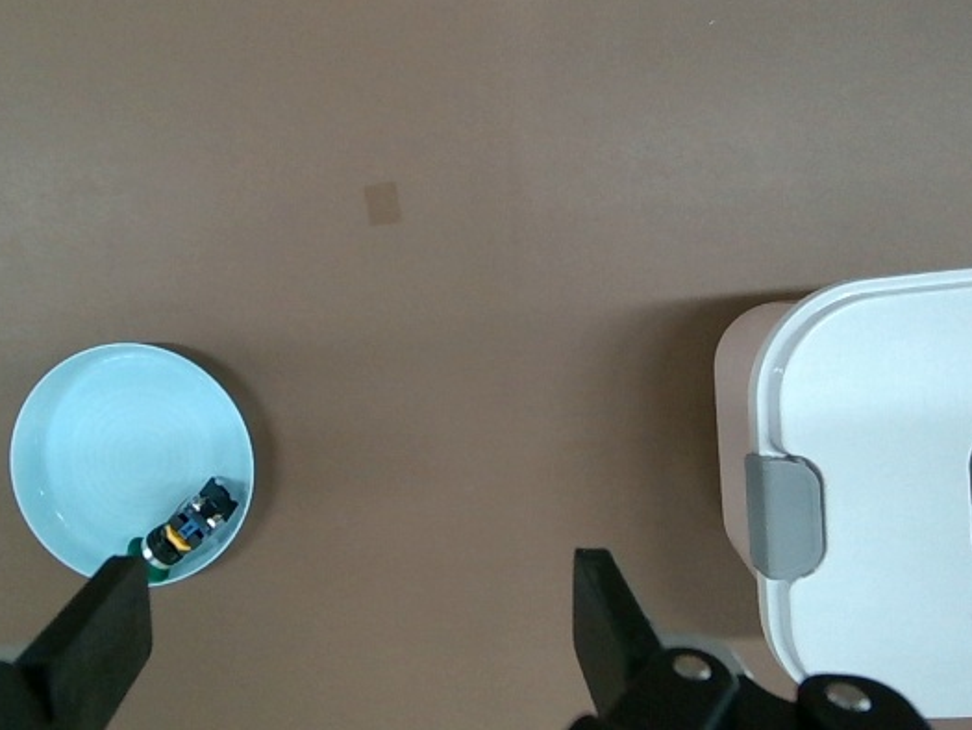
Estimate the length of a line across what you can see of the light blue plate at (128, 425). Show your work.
Real size: about 18.1 cm
Edges: (12, 449), (252, 473)
Size in pixels = sqrt((252 - 12)^2 + (473 - 449)^2) = 241 px
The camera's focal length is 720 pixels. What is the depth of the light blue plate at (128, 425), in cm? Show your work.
Distance from the camera = focal length * real size / size in pixels = 720 * 18.1 / 241 = 54.1 cm
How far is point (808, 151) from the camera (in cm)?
50.2
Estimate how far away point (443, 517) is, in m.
0.536
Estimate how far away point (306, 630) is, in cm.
54.8
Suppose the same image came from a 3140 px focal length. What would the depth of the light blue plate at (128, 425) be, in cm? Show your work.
Distance from the camera = focal length * real size / size in pixels = 3140 * 18.1 / 241 = 235.8 cm
